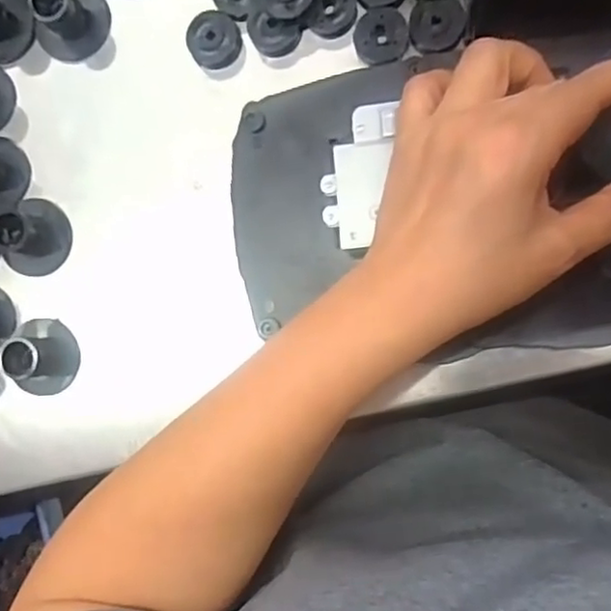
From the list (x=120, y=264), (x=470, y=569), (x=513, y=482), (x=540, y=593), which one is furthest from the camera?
(x=120, y=264)

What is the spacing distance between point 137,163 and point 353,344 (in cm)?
56.2

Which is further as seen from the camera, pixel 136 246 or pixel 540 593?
pixel 136 246

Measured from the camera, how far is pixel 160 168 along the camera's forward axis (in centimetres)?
76.9

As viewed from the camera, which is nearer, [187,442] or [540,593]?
[540,593]

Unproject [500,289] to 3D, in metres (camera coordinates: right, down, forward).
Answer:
(0.076, -0.006, 0.258)

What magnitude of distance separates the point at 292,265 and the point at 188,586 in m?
0.163

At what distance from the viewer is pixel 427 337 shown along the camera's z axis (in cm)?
26.5

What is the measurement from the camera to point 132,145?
0.755 meters

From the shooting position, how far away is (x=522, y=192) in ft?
0.812

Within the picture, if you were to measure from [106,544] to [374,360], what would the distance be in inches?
5.75

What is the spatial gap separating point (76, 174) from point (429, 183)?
22.05 inches

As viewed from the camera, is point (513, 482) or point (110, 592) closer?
point (110, 592)

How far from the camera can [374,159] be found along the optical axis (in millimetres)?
314

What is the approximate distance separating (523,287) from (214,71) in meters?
0.207

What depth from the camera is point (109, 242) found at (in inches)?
29.96

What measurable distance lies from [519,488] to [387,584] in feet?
0.453

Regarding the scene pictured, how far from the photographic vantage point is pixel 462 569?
0.269m

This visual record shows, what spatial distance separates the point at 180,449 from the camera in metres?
0.291

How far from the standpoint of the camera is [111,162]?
74.9cm

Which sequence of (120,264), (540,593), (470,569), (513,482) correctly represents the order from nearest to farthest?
1. (540,593)
2. (470,569)
3. (513,482)
4. (120,264)

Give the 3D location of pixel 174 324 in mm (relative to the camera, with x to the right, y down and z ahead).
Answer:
(-157, 25, 794)

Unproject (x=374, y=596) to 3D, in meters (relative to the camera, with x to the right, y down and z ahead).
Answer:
(0.027, 0.114, 0.251)
